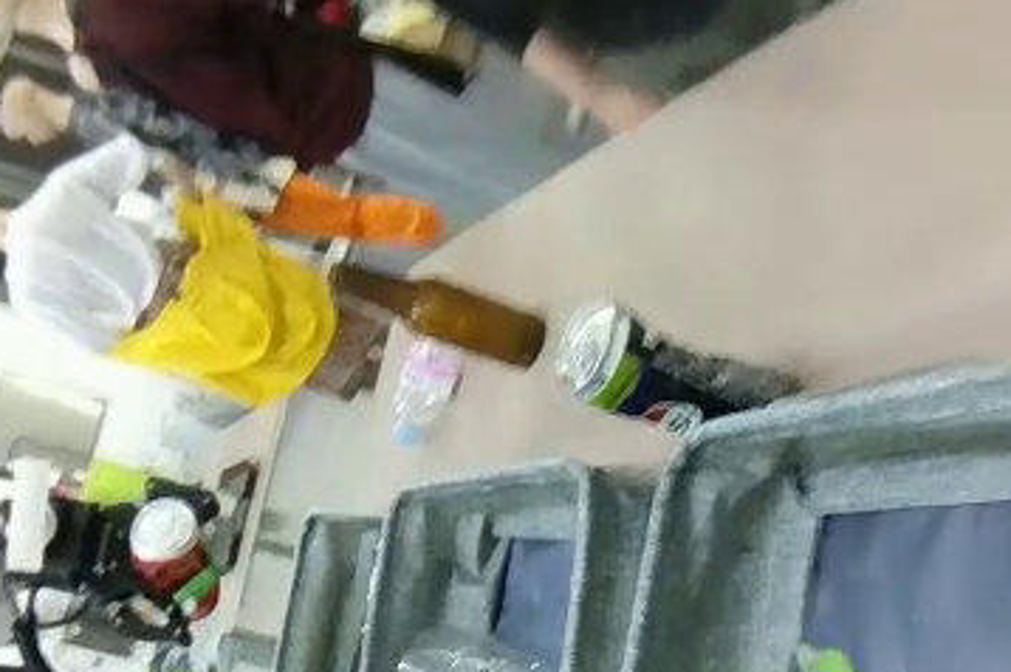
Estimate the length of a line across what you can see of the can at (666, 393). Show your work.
Physical span ≈ 4.5 cm
Edges: (654, 423), (686, 347)
Span in the image = sqrt((686 - 654)^2 + (423 - 347)^2) = 82 px
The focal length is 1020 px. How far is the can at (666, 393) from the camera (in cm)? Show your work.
Depth = focal length * physical span / span in the image = 1020 * 4.5 / 82 = 56.0 cm
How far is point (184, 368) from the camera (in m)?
2.626
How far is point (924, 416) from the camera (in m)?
0.376
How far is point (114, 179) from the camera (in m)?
2.546
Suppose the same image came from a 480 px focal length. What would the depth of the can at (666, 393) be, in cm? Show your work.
Depth = focal length * physical span / span in the image = 480 * 4.5 / 82 = 26.3 cm
